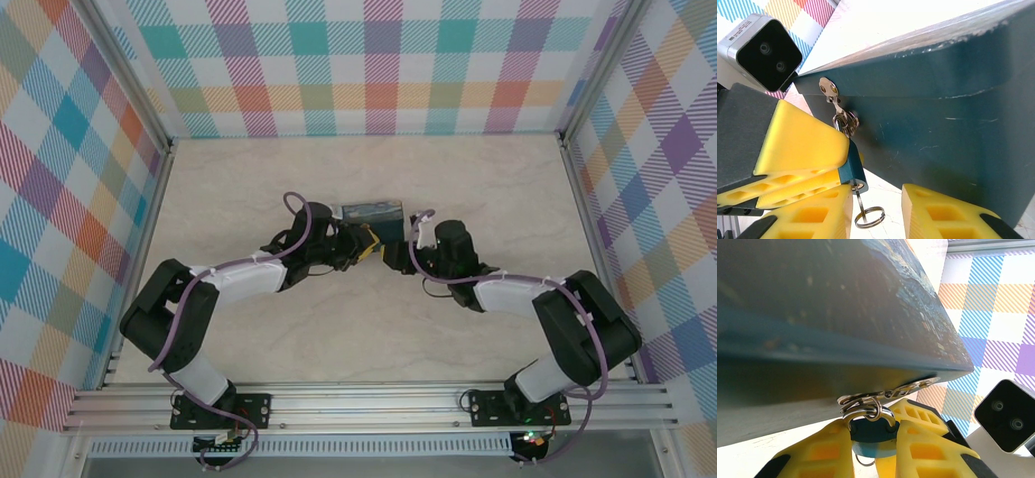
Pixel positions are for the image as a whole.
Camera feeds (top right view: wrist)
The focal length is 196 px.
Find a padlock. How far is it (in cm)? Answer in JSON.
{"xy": [852, 167], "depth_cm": 9.6}
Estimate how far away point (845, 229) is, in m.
0.076
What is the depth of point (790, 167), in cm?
8.1
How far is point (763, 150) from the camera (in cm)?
7.9
